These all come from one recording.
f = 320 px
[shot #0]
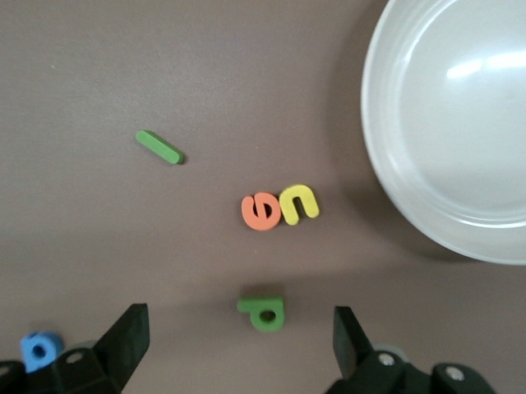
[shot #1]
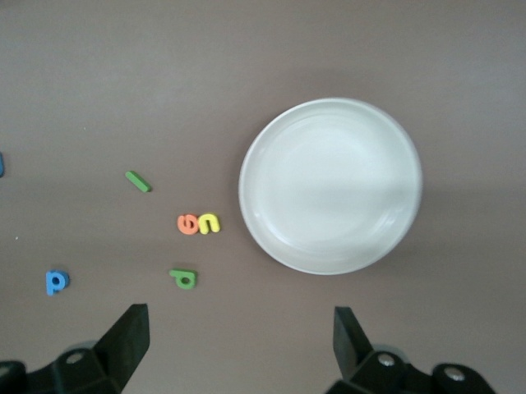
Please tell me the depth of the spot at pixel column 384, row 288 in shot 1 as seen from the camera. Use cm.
40 centimeters.
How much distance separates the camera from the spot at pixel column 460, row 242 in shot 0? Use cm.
20 centimeters.
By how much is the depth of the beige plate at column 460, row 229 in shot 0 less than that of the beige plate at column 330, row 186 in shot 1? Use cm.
17 centimeters.
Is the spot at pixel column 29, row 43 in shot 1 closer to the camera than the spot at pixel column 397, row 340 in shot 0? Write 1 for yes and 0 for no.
0
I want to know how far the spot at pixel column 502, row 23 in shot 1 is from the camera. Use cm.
33 centimeters.
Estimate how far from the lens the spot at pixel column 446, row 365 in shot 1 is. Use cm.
10 centimeters.
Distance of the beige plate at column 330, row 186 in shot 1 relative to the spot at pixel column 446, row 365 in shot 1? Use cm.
28 centimeters.
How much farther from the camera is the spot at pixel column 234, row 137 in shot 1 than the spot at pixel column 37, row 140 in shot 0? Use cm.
15 centimeters.
